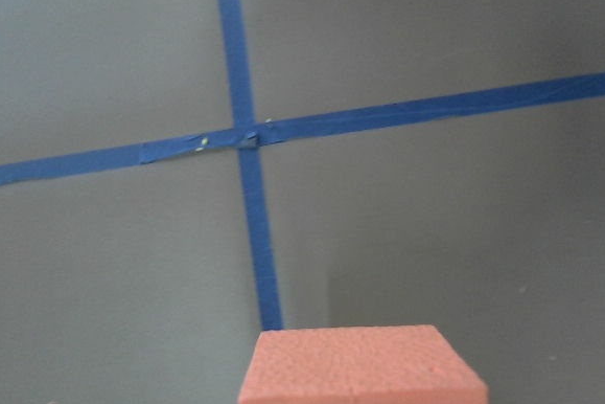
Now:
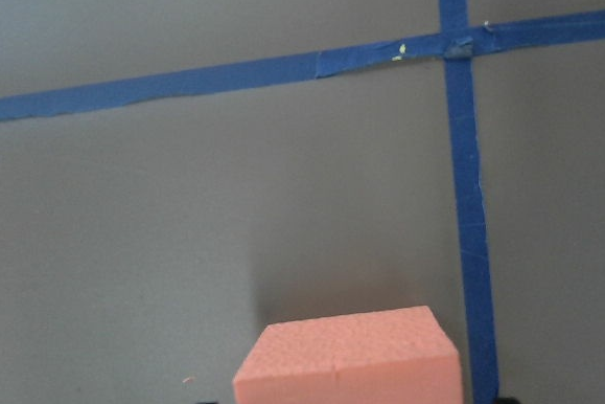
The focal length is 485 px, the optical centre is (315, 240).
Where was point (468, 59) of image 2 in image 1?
[255, 148]
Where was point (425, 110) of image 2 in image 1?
[225, 188]
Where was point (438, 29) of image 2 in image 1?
[231, 125]
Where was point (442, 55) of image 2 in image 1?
[235, 146]
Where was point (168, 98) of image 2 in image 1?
[27, 181]
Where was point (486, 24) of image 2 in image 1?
[268, 121]
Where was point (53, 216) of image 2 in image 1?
out of view
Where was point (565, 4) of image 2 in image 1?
[328, 104]
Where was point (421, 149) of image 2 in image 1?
[223, 218]
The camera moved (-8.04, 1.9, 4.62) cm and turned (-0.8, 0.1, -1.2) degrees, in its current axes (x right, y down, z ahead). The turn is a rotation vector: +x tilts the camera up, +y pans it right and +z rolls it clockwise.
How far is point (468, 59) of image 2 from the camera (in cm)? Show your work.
In image 1: (255, 148)
Lens distortion: small
Without the rotation = (255, 148) rotated by (0.8, -0.1, 1.2) degrees = (256, 140)
Shift in x = 256 - 468 = -212 px
Pixels from centre = 256 - 315 = -59 px
Depth = (focal length * move right - pixels from centre * move ahead) / shift = (485 * (-8.04) - (-59) * 4.62) / (-212) = (-3899.4 - (-272.58)) / (-212) = -3626.82 / (-212) = 17.1 cm
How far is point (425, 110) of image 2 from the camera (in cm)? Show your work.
In image 1: (225, 188)
Lens distortion: small
Without the rotation = (225, 188) rotated by (0.8, -0.1, 1.2) degrees = (225, 179)
Shift in x = 225 - 425 = -200 px
Pixels from centre = 225 - 315 = -90 px
Depth = (focal length * move right - pixels from centre * move ahead) / shift = (485 * (-8.04) - (-90) * 4.62) / (-200) = (-3899.4 - (-415.8)) / (-200) = -3483.6 / (-200) = 17.4 cm
